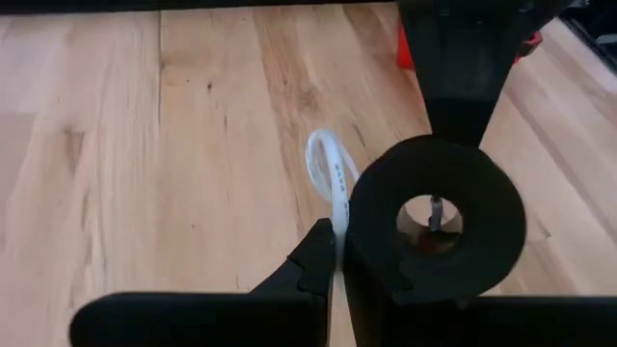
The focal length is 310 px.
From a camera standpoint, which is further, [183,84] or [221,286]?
[183,84]

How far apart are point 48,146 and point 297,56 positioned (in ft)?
0.685

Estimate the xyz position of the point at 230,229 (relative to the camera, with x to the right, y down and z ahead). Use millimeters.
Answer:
(-51, 34, 200)

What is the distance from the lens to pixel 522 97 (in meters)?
0.292

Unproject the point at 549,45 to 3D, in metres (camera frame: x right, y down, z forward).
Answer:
(0.262, -0.144, 0.340)

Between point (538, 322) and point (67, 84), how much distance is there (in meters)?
0.321

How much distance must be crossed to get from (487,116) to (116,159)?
9.00 inches

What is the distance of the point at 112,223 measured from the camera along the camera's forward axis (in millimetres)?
195

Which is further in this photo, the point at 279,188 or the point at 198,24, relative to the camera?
the point at 198,24

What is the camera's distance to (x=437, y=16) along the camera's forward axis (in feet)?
0.384

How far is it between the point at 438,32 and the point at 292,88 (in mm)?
165

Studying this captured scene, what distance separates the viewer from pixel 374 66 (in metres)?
0.295

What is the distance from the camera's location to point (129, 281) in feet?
0.586

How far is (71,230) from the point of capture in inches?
7.48

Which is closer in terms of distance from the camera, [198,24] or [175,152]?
[175,152]

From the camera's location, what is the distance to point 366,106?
0.267m

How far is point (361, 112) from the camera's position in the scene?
10.37 inches
